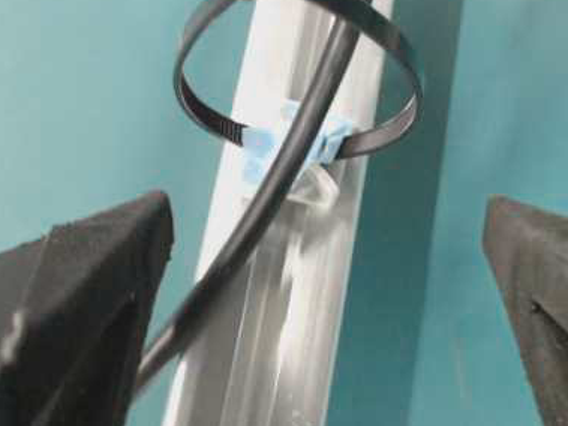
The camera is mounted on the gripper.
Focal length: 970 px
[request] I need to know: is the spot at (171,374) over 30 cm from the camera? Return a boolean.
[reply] false
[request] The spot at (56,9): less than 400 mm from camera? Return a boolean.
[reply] true
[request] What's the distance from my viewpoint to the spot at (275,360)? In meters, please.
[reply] 0.194 m
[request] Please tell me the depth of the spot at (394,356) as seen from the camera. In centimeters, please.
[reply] 21.3 cm
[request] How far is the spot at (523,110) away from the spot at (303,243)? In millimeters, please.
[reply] 75 mm
